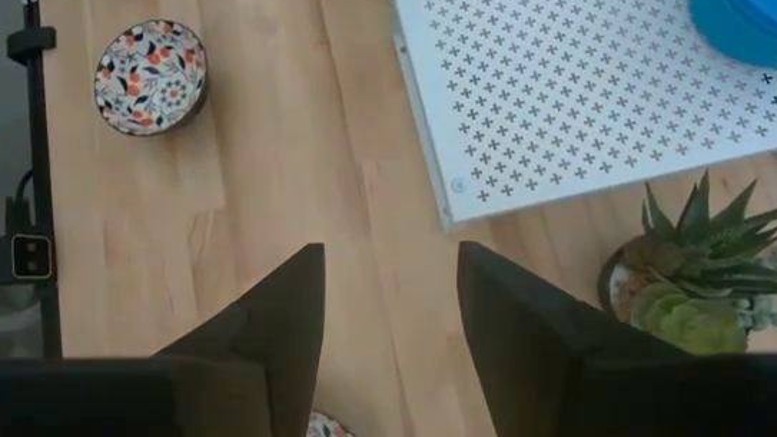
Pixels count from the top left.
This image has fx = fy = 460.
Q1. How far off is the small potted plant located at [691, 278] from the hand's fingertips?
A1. Around 31.5 centimeters

